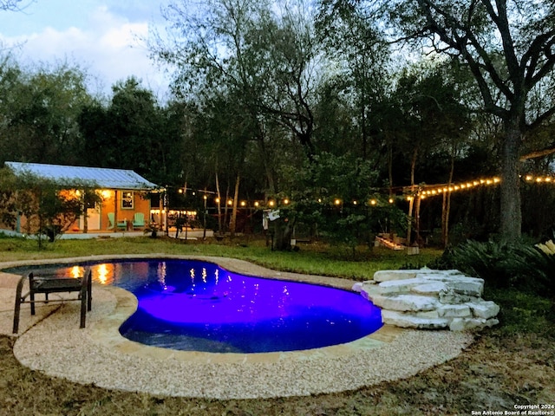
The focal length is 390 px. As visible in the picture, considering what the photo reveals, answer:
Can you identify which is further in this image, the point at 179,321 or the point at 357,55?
the point at 357,55

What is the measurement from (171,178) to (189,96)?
5999mm

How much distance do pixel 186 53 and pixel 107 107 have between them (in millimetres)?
12818

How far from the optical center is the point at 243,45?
509 inches

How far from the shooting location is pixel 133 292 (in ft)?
25.7

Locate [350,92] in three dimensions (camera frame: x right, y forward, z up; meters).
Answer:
(2.49, 13.27, 3.94)

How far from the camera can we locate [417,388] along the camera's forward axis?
3.19m

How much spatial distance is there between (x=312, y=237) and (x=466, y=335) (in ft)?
44.1

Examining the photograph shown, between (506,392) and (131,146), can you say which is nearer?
(506,392)

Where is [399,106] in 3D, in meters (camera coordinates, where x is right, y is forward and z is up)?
(3.99, 12.79, 3.34)

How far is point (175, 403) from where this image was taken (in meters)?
2.91

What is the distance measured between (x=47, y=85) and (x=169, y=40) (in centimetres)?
1770

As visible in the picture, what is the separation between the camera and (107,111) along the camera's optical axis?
23047mm

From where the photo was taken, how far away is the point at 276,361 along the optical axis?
3.75 m

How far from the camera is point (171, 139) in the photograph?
22641 mm

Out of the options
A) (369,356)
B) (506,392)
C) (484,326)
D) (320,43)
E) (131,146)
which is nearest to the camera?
(506,392)

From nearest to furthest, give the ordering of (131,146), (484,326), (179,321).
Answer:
(484,326) → (179,321) → (131,146)

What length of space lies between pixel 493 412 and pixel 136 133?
2314cm

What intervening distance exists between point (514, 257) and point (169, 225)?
15.5 metres

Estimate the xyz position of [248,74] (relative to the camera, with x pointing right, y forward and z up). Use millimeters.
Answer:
(-947, 12711, 4366)

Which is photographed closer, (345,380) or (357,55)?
(345,380)

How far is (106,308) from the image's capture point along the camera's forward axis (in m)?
5.73

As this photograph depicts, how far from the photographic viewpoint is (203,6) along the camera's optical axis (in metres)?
13.2
